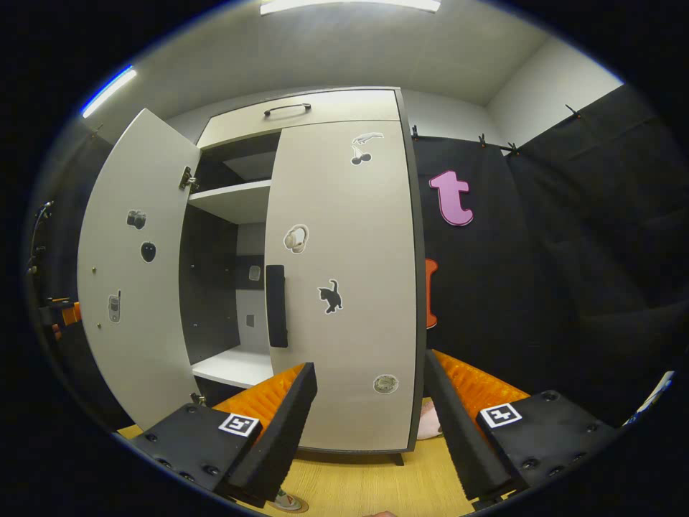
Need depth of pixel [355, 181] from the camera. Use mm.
About 388 mm.
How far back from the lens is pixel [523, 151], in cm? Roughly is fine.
Its depth is about 76 cm.
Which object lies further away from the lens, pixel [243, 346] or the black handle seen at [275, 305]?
Farther: pixel [243, 346]
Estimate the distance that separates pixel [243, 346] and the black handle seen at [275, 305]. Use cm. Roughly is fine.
It comes to 47 cm.
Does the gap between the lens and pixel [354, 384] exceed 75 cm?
no
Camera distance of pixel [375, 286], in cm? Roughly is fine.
Roughly 36 cm.
